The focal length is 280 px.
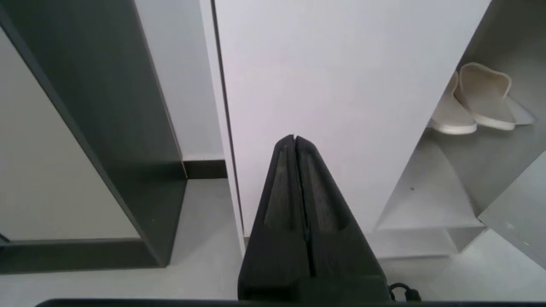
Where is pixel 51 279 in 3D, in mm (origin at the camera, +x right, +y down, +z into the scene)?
(-479, 266, 608)

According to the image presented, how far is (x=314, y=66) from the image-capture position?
0.290 m

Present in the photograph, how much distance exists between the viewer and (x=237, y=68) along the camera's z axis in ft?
0.948

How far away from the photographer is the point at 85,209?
1.495ft

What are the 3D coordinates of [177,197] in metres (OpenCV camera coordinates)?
(-0.238, 0.101, 0.711)

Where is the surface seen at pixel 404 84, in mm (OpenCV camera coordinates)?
(149, -81, 308)

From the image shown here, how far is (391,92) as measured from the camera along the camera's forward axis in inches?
12.39

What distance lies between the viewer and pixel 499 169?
0.512m

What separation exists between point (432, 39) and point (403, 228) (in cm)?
39.6

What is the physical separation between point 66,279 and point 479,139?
0.926 m

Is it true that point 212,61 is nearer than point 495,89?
Yes

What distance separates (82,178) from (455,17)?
1.628ft

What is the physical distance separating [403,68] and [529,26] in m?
0.351

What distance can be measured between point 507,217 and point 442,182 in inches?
5.42

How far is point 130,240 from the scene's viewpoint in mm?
528

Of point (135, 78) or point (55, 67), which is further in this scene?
point (135, 78)

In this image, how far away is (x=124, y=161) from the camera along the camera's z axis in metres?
0.453

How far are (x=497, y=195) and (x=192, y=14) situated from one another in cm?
65.9

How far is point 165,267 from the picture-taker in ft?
2.067

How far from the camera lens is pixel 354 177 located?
0.420 meters

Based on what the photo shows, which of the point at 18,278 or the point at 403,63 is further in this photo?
the point at 18,278
